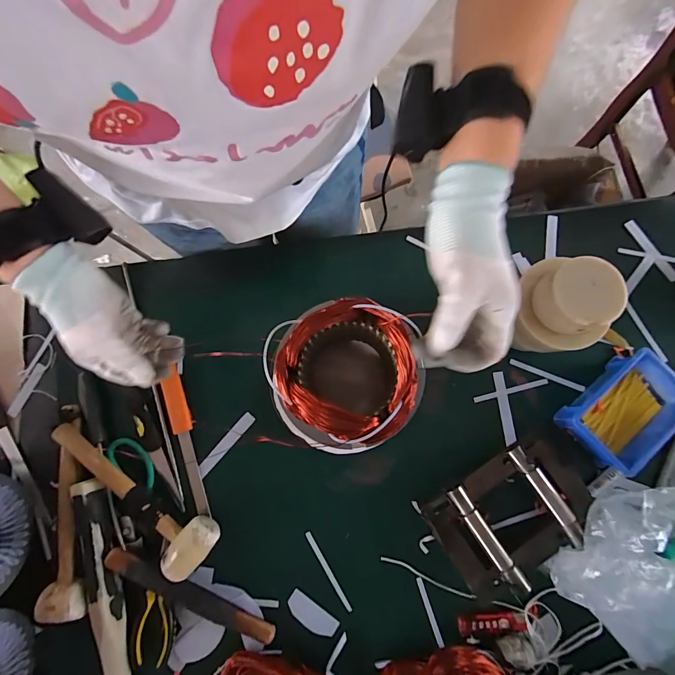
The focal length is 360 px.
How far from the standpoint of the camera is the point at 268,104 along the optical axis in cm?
20.6

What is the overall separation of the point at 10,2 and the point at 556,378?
2.001 ft

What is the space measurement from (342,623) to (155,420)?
0.365m

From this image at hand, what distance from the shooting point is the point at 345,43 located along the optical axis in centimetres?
18.8

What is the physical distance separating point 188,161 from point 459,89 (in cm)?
20.4

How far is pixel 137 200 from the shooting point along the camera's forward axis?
0.388 metres

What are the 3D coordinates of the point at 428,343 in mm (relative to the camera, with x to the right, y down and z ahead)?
(75, 5, 298)

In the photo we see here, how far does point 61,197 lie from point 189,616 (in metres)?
0.516

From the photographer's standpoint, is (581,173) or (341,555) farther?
(581,173)

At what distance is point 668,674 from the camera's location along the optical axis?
0.432m

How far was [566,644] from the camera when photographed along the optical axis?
0.451 meters

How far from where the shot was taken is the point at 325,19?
17.5 cm

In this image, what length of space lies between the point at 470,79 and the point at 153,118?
8.66 inches

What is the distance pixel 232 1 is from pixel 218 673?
2.158 ft

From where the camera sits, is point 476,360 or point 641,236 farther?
point 641,236

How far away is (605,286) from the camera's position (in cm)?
38.3

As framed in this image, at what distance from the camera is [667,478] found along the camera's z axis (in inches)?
19.17

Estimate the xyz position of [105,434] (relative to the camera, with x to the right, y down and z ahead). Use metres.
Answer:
(-0.325, 0.136, 0.506)

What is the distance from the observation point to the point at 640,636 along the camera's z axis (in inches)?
16.36

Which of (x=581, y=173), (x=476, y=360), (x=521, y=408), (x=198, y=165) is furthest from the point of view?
(x=581, y=173)

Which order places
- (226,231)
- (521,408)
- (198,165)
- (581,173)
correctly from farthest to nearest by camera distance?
(581,173)
(521,408)
(226,231)
(198,165)

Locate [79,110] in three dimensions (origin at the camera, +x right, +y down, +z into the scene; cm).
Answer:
(-12.7, -11.1, 17.7)
